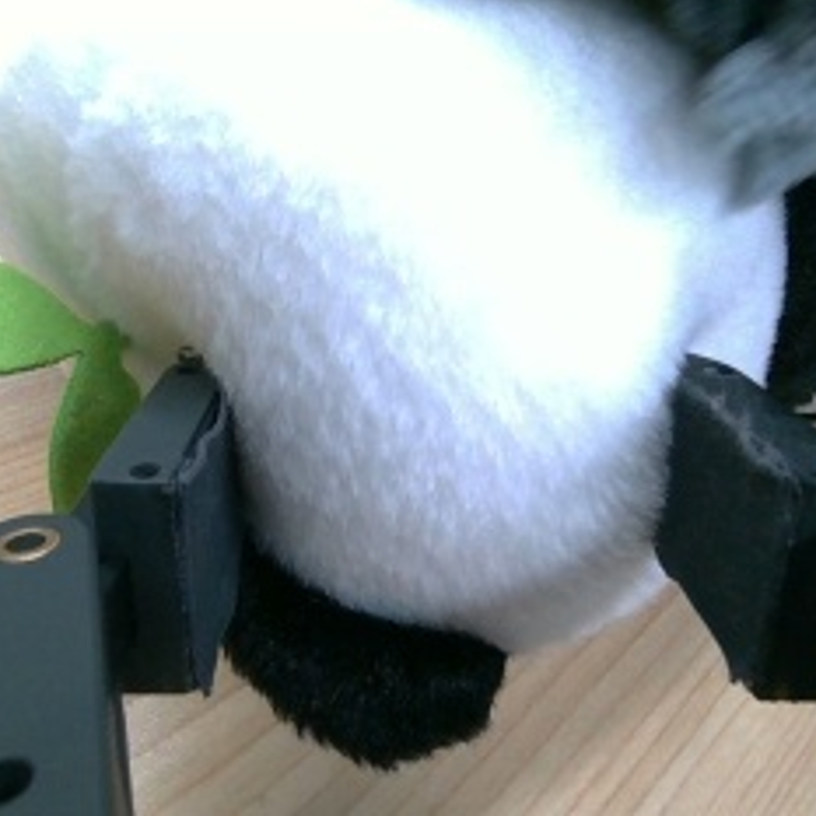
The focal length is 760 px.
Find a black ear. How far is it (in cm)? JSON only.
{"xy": [379, 684], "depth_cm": 8.6}
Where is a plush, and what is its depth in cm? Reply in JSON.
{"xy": [379, 183], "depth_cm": 7.8}
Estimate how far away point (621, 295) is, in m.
0.084
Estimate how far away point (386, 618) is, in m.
0.089
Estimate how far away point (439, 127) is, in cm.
8.6
